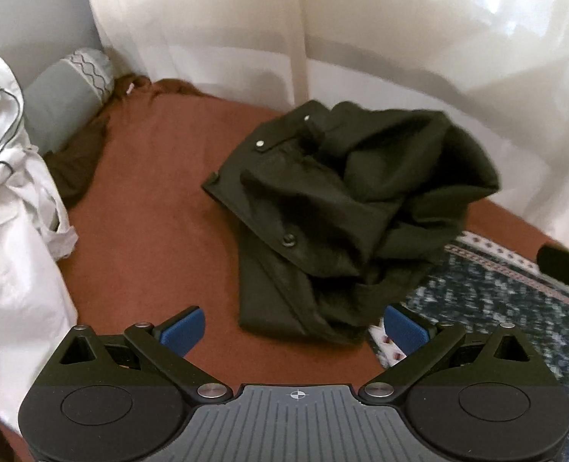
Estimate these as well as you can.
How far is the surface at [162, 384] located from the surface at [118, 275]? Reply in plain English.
approx 26.3cm

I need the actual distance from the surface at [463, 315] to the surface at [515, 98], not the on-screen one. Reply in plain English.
Estimated: 27.8cm.

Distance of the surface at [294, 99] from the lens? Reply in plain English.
It's 42.5cm away.

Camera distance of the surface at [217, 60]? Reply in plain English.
41.9cm or so.

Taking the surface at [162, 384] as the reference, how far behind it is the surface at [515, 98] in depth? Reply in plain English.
It's 18.0cm farther away.

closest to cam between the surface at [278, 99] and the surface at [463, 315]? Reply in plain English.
Should be the surface at [463, 315].

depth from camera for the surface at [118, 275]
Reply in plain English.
Roughly 27.1cm.

